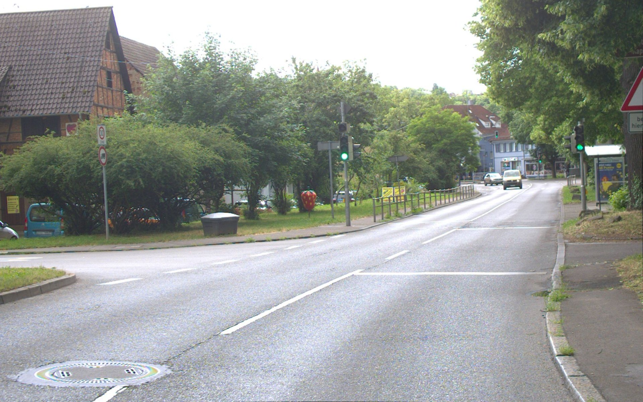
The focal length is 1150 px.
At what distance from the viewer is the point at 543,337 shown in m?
11.6

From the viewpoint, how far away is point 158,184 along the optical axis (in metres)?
35.2

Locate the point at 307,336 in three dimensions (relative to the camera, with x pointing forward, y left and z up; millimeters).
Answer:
(11732, 119, -1414)

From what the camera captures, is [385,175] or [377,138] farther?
[385,175]

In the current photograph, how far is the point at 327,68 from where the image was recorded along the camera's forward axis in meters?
56.0

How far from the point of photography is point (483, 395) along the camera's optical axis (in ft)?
27.8

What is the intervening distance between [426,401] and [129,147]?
2843 cm

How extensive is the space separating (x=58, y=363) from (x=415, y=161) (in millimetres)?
62596

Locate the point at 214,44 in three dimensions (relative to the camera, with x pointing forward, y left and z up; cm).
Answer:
(4559, 416, 602)

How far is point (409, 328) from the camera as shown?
12434 mm

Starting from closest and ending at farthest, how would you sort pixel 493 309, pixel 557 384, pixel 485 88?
1. pixel 557 384
2. pixel 493 309
3. pixel 485 88

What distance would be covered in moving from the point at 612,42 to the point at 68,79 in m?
46.3

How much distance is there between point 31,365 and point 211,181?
30.8m

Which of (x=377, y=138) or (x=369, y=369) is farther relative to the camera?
(x=377, y=138)

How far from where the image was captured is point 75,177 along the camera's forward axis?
3539 cm

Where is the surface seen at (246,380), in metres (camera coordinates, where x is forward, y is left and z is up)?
(9.07, 0.58, -1.44)

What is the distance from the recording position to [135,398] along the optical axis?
8.12m

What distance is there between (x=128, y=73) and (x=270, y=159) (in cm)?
2094

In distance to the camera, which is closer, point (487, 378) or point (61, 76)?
point (487, 378)

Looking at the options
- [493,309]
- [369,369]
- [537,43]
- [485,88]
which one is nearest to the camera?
[369,369]

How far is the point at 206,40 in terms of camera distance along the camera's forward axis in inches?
1809

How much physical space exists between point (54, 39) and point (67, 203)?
2366 centimetres

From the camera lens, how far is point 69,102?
56.9 metres
